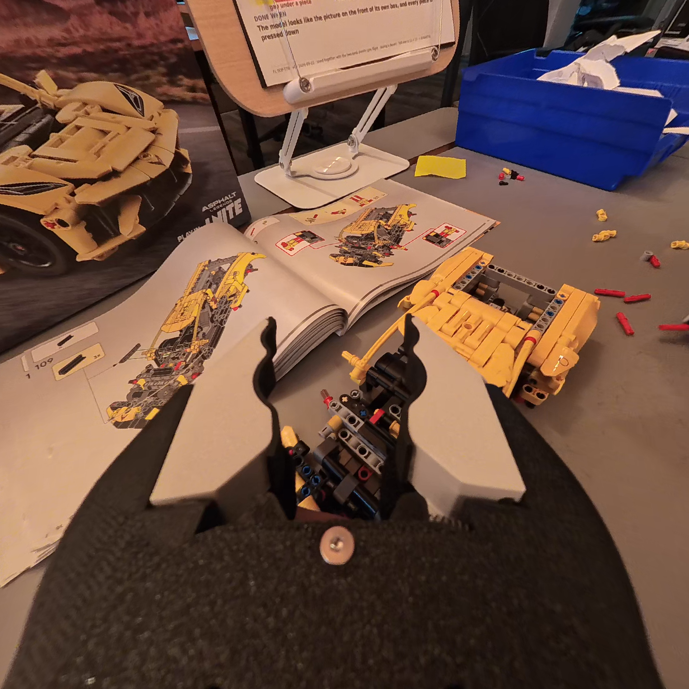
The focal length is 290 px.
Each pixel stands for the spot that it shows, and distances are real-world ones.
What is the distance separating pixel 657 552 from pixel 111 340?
16.55 inches

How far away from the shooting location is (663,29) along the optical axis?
10.396 feet

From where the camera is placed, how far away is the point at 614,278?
291 millimetres

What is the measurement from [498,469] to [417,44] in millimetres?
493

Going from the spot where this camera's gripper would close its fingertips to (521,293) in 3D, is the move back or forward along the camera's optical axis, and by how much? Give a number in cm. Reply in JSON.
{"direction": "forward", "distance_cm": 13.1}

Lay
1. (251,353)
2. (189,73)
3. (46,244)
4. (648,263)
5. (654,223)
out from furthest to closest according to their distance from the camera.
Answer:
(654,223), (648,263), (189,73), (46,244), (251,353)

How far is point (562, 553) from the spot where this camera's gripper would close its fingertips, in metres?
0.120

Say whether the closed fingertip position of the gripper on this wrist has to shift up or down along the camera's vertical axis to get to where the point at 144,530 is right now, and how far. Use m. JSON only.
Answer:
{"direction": "down", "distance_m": 0.050}

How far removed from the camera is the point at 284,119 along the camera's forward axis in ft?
8.163

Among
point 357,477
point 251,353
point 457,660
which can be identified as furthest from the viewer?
point 357,477

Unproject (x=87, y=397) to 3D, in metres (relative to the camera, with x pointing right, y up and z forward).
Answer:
(-0.207, -0.042, 0.234)

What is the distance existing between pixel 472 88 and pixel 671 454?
0.539 metres

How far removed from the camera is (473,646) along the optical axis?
40mm

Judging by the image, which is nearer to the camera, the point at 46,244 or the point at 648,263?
the point at 46,244

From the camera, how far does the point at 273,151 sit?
2305 mm

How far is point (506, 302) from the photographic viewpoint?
27.6 cm

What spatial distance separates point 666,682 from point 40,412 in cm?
40.6

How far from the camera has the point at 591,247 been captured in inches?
12.72

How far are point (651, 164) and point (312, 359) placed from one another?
507 mm

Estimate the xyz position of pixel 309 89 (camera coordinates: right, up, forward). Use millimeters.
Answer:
(-36, 261, 296)

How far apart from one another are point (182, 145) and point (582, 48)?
0.772m

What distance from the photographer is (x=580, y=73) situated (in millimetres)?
383

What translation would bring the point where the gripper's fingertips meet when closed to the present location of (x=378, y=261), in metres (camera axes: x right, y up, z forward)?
(0.036, 0.073, 0.153)

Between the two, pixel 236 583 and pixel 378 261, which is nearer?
pixel 236 583

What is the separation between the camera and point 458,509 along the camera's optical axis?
64 mm

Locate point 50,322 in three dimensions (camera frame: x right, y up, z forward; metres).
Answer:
(-0.287, 0.022, 0.282)

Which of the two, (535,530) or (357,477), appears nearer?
(535,530)
